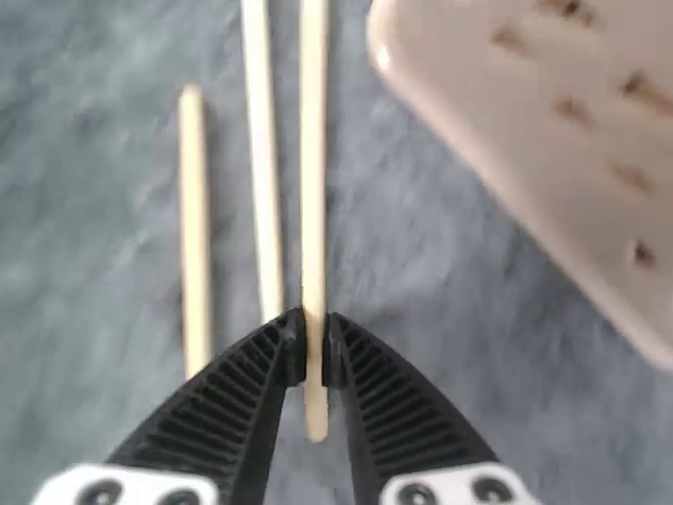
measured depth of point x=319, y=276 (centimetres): 13.0
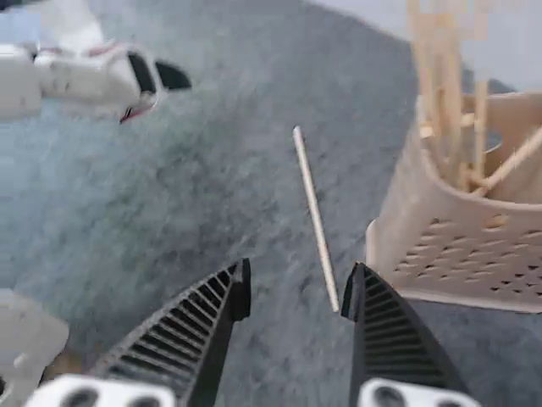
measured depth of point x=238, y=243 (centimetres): 33.4
